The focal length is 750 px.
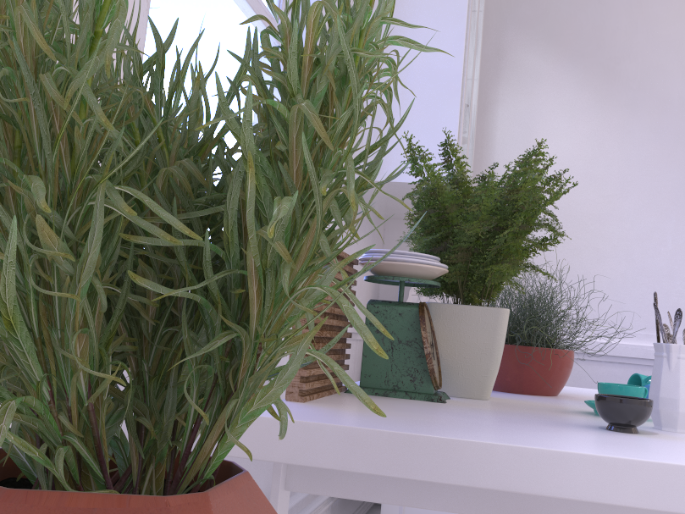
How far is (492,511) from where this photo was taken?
2.94 feet

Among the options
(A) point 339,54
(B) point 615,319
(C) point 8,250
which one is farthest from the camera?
(B) point 615,319

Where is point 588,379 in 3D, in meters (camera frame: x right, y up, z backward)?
(1.06, -0.53, -3.21)

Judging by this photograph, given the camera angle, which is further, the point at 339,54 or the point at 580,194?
the point at 580,194

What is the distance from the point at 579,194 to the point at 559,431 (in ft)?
8.19

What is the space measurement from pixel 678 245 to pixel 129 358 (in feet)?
10.8

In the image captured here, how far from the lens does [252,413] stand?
10.1 inches

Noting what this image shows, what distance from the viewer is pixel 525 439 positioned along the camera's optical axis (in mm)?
862

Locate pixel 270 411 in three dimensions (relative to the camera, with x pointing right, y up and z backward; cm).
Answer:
(-2, -5, -26)

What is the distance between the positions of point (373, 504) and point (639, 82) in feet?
7.28

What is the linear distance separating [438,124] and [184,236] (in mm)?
2306

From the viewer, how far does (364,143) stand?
101 inches

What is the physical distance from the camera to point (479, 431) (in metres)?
0.91

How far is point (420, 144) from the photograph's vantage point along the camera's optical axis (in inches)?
98.9

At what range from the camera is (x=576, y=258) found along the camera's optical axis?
10.7 feet

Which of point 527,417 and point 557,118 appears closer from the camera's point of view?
point 527,417

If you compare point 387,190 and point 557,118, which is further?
point 557,118

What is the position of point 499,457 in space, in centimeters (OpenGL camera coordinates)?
(17, -22, -81)

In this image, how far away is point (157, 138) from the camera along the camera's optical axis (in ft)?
0.92

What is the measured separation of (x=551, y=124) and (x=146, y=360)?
10.9ft

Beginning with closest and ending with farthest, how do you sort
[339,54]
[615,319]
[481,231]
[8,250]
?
[8,250] < [339,54] < [481,231] < [615,319]

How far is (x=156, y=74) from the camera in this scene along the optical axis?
285mm

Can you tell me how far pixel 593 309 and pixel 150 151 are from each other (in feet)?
10.4
